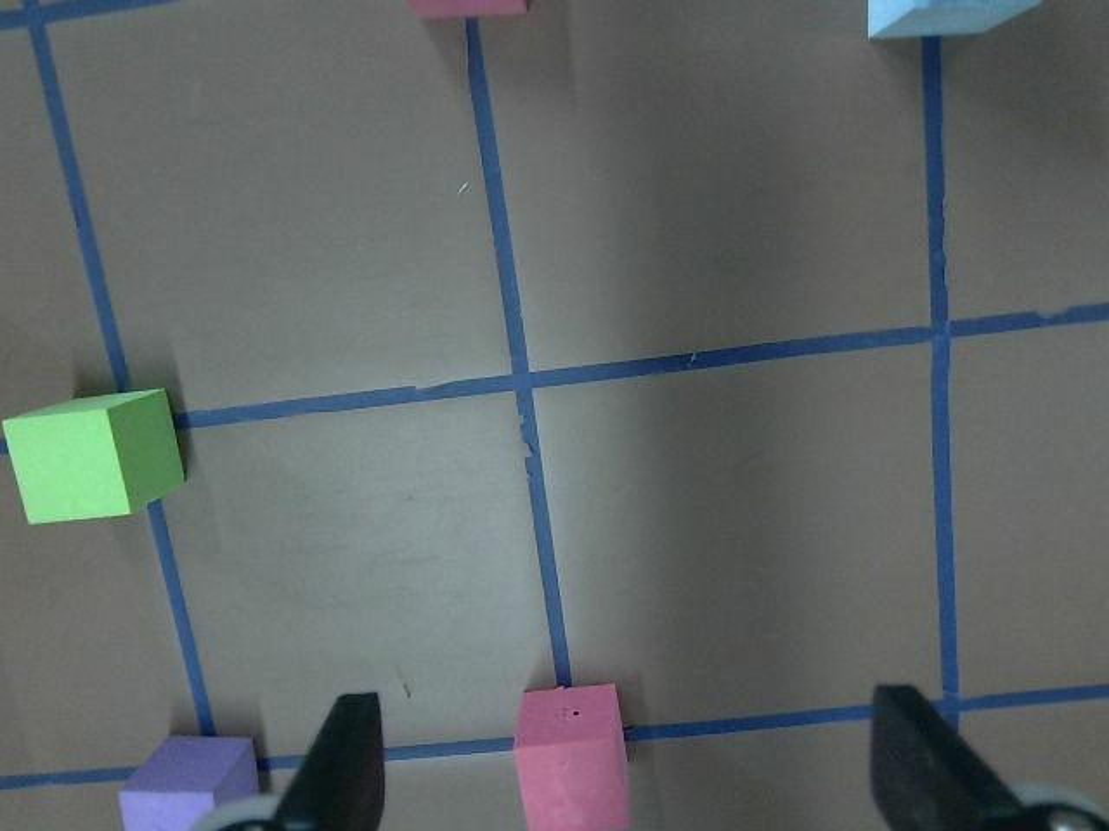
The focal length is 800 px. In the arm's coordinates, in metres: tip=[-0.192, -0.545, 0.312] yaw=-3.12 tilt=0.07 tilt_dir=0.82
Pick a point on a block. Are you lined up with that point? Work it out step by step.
Block: pixel (90, 457)
Spot straight below the gripper: (608, 428)
Gap right in the image: about -0.279 m
Gap up in the image: about -0.002 m
Image right, in the arm's axes = (cos(yaw), sin(yaw)) = (cos(-3.12), sin(-3.12)) = (-1.000, -0.022)
Image up, in the arm's axes = (-sin(yaw), cos(yaw)) = (0.022, -1.000)
Move = gap right * image right + gap up * image up = -0.279 * (-1.000, -0.022) + (-0.002) * (0.022, -1.000) = (0.279, 0.008) m
Goal = tip + move = (-0.192, -0.545) + (0.279, 0.008) = (0.087, -0.537) m
Length of the move = sqrt(0.279^2 + 0.008^2) = 0.279 m
Lined up (within 0.02 m)? 0.279 >= 0.02, so no
